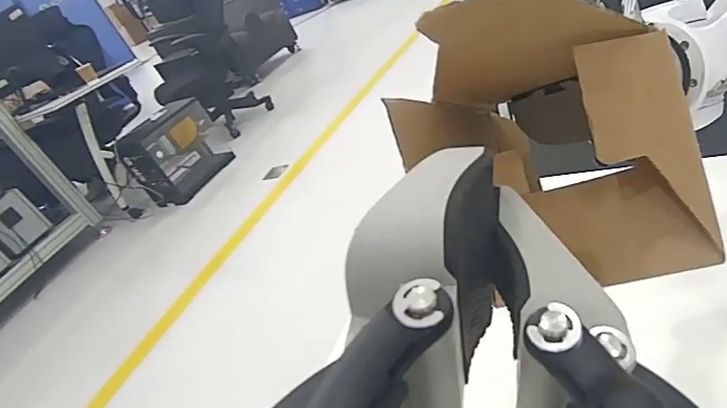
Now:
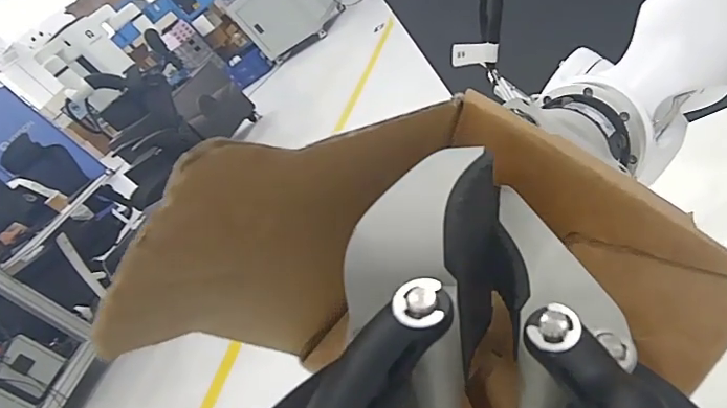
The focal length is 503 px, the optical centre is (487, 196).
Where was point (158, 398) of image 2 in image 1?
[132, 286]
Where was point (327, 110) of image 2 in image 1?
[364, 63]
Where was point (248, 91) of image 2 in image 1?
[294, 22]
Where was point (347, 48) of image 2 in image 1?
[400, 8]
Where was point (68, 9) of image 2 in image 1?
out of view
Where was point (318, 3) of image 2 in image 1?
out of view
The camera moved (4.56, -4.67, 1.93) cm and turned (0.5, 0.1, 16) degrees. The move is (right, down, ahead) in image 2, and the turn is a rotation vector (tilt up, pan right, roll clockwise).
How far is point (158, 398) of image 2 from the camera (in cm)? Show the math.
In image 1: (132, 286)
Lens distortion: too large to triangulate
Depth ≈ 216.8 cm
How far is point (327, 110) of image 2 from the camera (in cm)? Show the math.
In image 1: (364, 63)
Lens distortion: small
Corrected for the turn = (364, 63) rotated by (-0.5, -0.1, -16) degrees = (332, 107)
Shift in x = 332 - 327 = 5 px, too small to triangulate
Depth ≈ 378.6 cm
